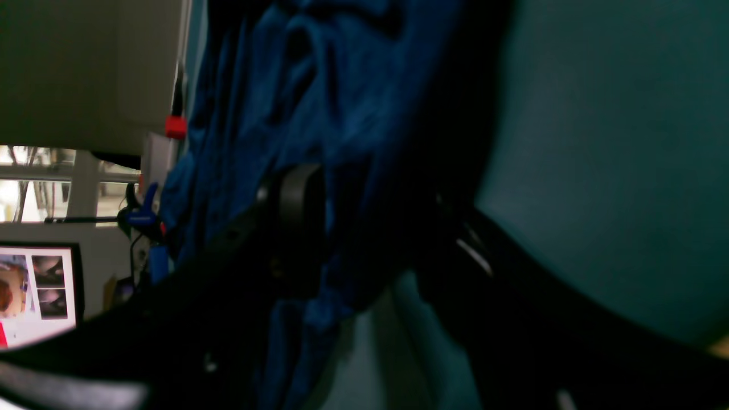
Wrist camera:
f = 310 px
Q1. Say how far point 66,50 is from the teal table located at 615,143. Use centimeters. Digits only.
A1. 81.4

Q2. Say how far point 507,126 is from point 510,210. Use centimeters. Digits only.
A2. 2.5

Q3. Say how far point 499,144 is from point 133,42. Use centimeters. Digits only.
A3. 75.6

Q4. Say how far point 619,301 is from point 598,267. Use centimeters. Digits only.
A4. 0.9

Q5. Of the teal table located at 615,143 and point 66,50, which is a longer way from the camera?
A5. point 66,50

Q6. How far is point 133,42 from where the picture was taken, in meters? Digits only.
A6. 0.593

